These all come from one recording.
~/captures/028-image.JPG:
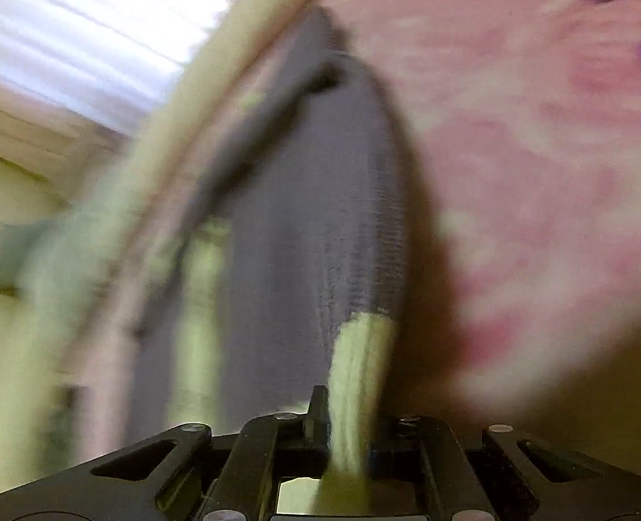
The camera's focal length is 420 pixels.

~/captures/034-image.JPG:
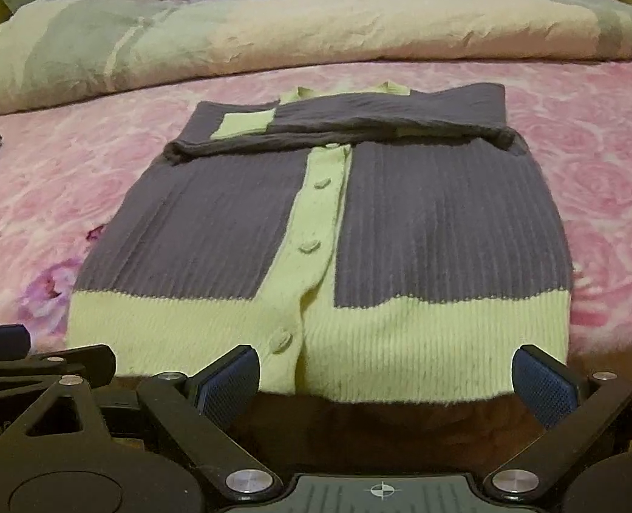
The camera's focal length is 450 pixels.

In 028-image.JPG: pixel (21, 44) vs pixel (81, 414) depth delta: 62.6 centimeters
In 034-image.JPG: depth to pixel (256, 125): 58.0 centimeters
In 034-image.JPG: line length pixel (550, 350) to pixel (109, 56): 107.1 centimeters
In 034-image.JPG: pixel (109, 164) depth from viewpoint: 62.3 centimeters
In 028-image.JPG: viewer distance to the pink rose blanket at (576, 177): 14.3 centimeters
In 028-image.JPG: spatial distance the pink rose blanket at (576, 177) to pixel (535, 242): 3.2 centimeters
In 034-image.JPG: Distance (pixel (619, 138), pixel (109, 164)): 72.8 centimeters
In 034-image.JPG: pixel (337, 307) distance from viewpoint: 31.9 centimeters
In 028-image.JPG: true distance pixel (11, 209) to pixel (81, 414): 148.0 centimeters
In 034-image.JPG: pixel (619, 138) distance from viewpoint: 50.7 centimeters
